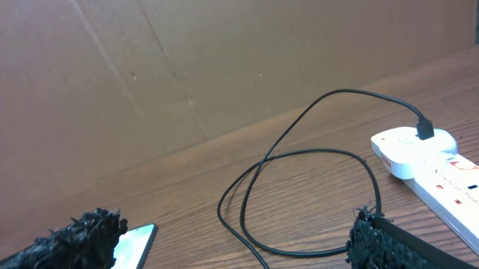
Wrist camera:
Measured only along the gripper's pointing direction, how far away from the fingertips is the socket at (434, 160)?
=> roughly 154 millimeters
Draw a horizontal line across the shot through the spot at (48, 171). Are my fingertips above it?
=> no
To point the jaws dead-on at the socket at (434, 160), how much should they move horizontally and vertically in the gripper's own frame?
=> right by 212 millimeters, down by 63 millimeters
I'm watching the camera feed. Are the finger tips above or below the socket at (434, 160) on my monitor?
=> below
